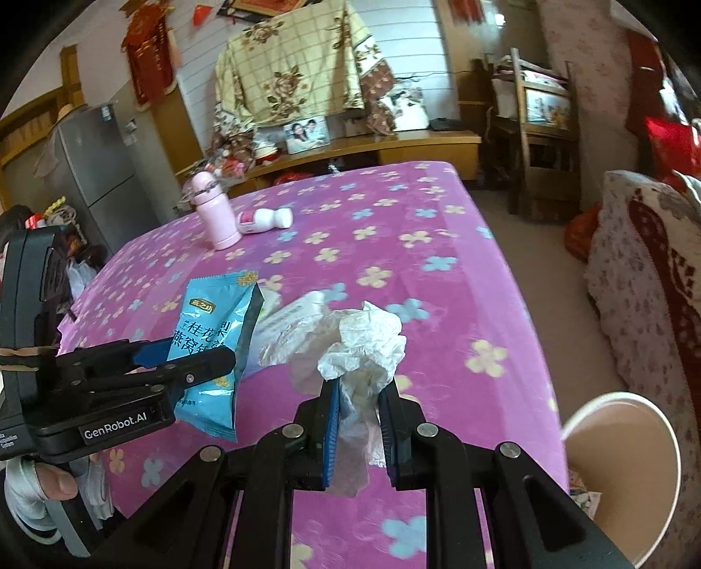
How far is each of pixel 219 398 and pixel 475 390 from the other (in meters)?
0.194

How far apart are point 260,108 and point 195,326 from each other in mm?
1680

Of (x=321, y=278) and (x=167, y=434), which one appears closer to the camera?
(x=167, y=434)

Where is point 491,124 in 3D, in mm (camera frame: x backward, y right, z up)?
(-1123, 795, 1072)

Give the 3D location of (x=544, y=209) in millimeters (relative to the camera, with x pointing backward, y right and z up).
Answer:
(-1036, 958, 508)

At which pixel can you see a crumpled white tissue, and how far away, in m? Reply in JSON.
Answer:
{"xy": [368, 346], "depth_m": 0.115}

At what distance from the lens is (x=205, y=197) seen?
0.426 meters

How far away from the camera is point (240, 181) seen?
1.318 m

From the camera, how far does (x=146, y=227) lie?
1.531 m

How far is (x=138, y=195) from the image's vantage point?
1.400 metres

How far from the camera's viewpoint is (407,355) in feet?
0.795

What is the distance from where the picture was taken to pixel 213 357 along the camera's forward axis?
14.7 centimetres

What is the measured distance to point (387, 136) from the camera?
127.4 centimetres

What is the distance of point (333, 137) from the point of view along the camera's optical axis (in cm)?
142.4

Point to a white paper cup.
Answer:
(622, 473)

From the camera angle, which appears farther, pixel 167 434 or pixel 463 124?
pixel 463 124

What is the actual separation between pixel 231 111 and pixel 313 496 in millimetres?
1771

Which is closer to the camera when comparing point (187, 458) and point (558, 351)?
point (187, 458)

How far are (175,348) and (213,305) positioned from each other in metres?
0.045
